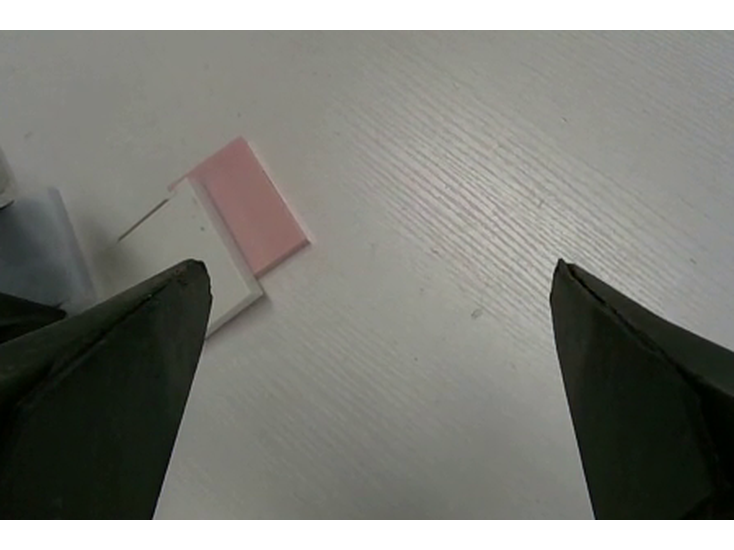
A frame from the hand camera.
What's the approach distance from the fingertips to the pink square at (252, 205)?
5.6 inches

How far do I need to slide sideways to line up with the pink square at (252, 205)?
left 3.2 inches

